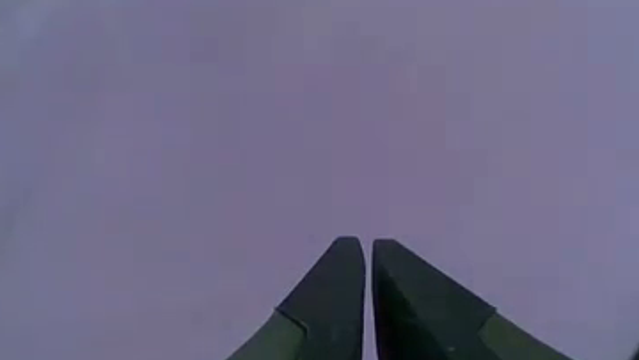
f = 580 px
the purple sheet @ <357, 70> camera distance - 0.160 metres.
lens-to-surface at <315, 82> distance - 0.159 metres.
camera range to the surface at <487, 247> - 0.181 metres.
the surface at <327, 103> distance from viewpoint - 0.161 metres.
